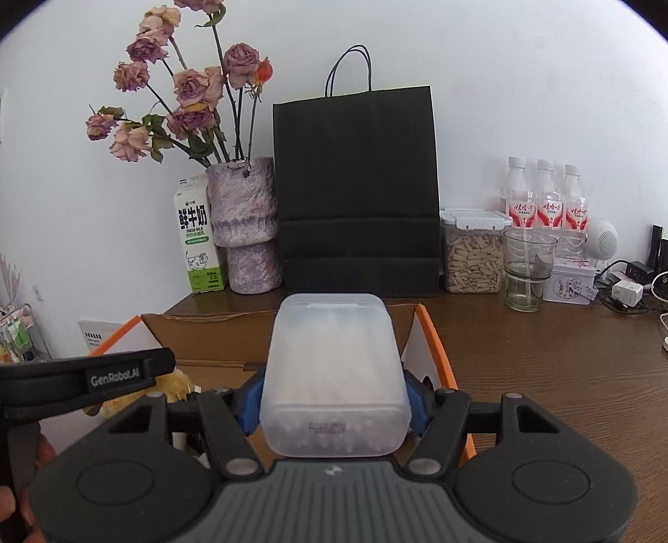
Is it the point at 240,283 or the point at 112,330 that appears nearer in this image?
the point at 240,283

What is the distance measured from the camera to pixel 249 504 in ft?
0.145

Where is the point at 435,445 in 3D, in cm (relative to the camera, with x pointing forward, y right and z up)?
(6.4, 2.3, -3.3)

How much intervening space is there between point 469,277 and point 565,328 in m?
0.177

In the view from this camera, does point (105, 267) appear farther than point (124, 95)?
Yes

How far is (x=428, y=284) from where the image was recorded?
47.1 cm

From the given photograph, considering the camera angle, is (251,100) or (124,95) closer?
(251,100)

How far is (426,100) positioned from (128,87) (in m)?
0.496

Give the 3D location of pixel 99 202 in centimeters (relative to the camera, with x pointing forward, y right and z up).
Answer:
(68.3, -68.7, 29.1)

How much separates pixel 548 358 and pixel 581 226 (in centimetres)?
31.9

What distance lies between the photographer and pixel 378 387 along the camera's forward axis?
10.6cm

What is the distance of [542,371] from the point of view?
0.904ft

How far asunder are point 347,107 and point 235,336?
14.39 inches

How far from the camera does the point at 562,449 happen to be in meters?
0.051

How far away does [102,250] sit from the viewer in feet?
2.455

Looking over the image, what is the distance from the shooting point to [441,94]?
1.432ft

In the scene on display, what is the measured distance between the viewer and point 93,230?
28.68 inches
